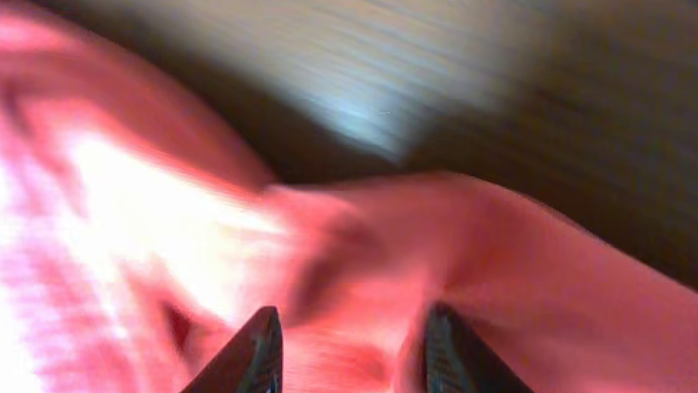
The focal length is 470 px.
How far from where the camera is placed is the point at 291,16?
0.14 m

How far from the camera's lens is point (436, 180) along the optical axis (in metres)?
0.13

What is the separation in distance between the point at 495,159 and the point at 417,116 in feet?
0.08

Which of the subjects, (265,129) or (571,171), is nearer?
(571,171)

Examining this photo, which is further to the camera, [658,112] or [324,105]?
[324,105]

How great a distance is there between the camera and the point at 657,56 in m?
0.11

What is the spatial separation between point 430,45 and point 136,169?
9.6 centimetres

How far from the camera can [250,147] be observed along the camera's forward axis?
0.494ft

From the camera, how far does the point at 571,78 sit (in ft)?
0.37

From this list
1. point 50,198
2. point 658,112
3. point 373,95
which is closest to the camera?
point 658,112

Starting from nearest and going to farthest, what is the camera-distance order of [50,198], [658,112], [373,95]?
[658,112] → [373,95] → [50,198]

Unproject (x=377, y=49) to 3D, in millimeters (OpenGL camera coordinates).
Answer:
(8, 41, -129)

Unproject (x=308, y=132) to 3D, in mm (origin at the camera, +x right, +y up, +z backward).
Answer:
(-12, 20, -143)

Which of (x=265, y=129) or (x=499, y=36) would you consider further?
(x=265, y=129)

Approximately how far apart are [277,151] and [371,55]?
43mm

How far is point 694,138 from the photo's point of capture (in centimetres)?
10.7

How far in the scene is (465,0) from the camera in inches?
4.62

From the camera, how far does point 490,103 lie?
0.12 m

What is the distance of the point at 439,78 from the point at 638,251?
0.222 ft

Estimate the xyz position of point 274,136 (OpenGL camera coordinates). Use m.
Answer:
(-0.024, 0.019, -0.147)

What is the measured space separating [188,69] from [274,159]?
0.04 m

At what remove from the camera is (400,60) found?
0.417 feet

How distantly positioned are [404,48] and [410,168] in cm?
3.4
